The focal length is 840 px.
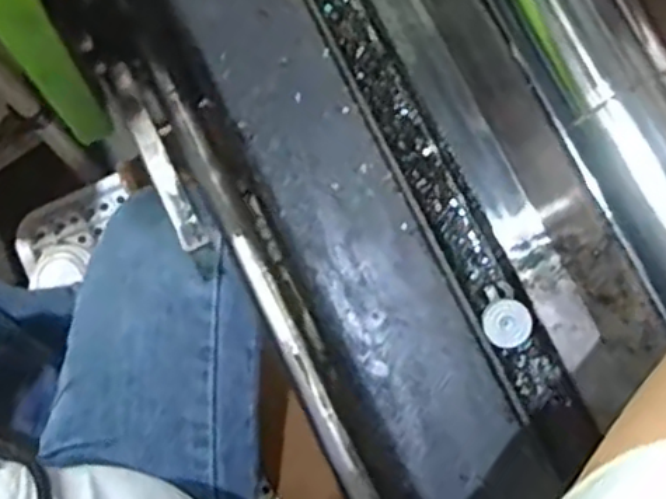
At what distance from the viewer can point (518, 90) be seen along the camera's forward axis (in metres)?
0.57

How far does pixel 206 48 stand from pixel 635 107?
0.987 feet

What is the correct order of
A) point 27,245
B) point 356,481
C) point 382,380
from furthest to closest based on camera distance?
point 27,245
point 382,380
point 356,481

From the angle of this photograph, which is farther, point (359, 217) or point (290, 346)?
point (359, 217)

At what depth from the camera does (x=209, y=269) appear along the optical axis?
55.9 cm

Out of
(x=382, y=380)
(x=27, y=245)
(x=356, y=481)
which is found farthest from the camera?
(x=27, y=245)

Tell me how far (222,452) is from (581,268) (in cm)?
26.9

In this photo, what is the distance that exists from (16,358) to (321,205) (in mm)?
400

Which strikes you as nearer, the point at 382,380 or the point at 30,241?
the point at 382,380

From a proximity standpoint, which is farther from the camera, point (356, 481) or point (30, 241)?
point (30, 241)

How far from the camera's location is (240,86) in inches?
22.68

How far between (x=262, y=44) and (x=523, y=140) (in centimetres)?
18.9

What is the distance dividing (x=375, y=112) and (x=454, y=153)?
0.198 feet

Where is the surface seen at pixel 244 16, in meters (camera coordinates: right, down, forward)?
(-0.061, -0.162, 0.583)

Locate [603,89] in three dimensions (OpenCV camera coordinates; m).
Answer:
(0.132, -0.078, 0.412)

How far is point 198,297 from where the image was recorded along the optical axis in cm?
55.8

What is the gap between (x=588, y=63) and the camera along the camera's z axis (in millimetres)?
418

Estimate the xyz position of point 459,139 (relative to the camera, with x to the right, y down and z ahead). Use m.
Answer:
(0.084, -0.073, 0.563)

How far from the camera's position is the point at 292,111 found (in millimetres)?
572

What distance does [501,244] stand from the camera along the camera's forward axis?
1.787 ft

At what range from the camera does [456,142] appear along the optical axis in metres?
0.56

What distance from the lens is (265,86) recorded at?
57.5 centimetres

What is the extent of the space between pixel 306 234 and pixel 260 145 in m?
0.07
